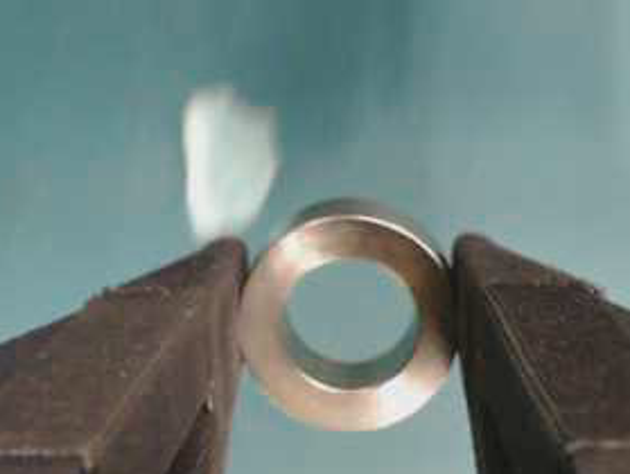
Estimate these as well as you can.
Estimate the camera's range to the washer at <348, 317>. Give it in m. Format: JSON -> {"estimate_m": 0.20}
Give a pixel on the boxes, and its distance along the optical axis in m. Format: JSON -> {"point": null, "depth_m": null}
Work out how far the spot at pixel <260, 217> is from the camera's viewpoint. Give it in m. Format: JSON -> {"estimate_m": 0.20}
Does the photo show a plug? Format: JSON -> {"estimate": false}
